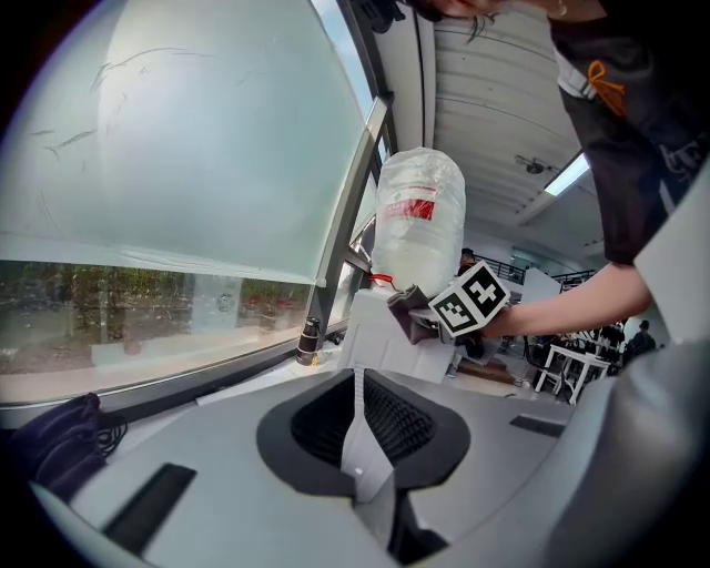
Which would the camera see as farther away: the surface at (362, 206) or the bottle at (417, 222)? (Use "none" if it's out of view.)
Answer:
the surface at (362, 206)
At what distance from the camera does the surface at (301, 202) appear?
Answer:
71.9 cm
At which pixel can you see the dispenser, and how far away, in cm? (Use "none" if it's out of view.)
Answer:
(373, 334), 40.6 cm
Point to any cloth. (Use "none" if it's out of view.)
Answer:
(404, 310)
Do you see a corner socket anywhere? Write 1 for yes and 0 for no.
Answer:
0
